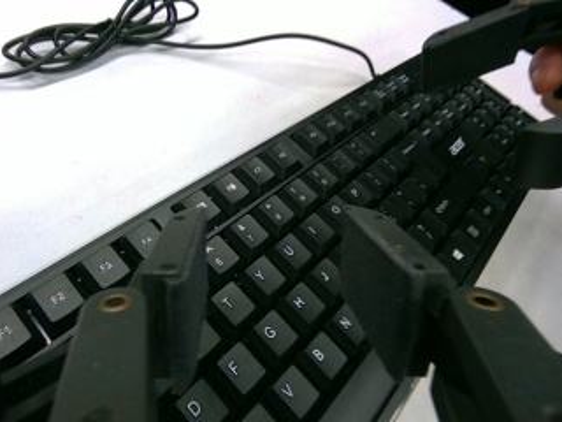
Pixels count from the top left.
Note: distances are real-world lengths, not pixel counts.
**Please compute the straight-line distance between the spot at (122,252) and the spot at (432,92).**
Roughly 150mm

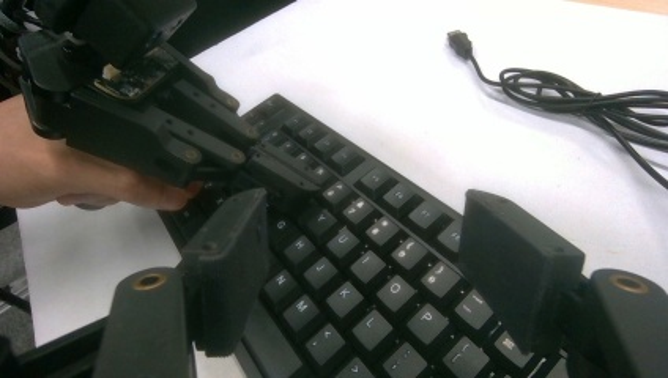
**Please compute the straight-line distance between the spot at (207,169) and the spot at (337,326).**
Roughly 98mm

